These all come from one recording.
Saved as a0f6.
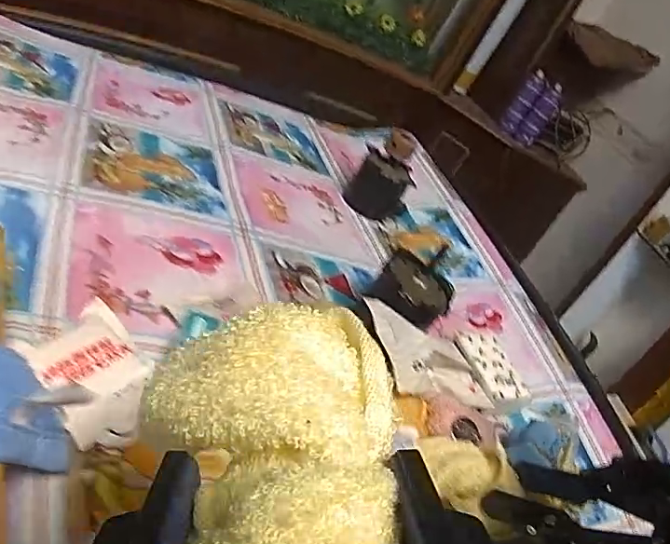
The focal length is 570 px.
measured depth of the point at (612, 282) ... 1484mm
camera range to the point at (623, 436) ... 527mm
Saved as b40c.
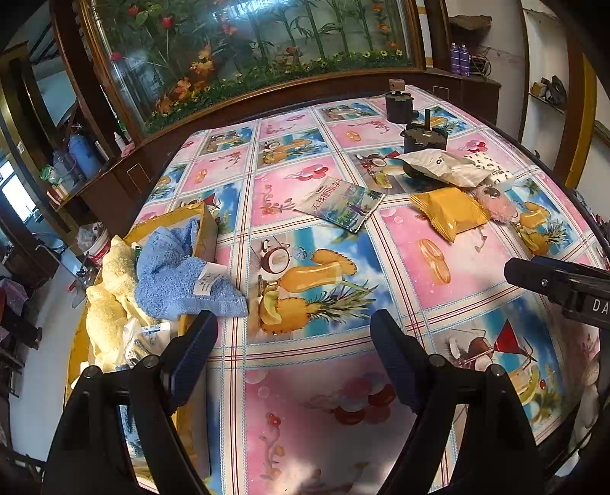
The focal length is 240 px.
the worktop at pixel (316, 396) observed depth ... 147mm
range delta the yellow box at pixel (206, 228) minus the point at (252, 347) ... 67mm
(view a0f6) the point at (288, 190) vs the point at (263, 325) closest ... the point at (263, 325)
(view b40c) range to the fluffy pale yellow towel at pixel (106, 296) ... 204mm
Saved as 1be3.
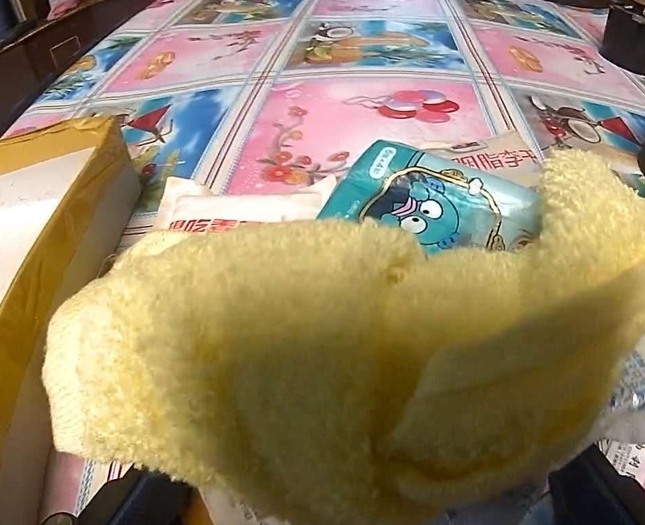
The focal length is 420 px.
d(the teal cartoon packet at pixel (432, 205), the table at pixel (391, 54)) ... 203mm
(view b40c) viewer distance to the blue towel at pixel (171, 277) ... 177mm
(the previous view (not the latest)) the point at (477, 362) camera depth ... 124mm
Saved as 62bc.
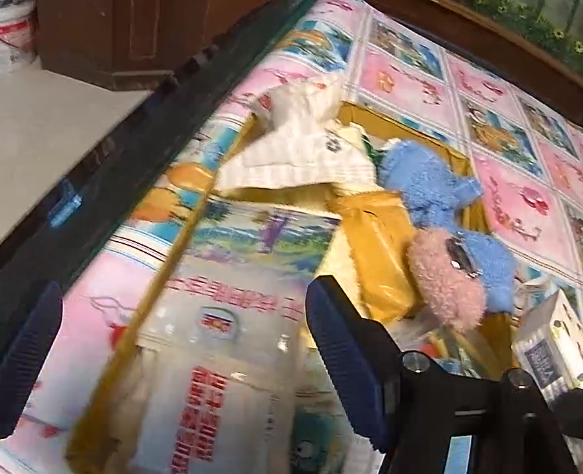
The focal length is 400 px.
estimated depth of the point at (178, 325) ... 157mm
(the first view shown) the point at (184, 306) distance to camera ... 367mm
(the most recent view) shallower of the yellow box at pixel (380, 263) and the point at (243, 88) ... the yellow box at pixel (380, 263)
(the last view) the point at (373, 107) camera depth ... 404mm
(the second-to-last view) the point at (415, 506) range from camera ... 58mm
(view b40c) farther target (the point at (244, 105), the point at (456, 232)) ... the point at (244, 105)
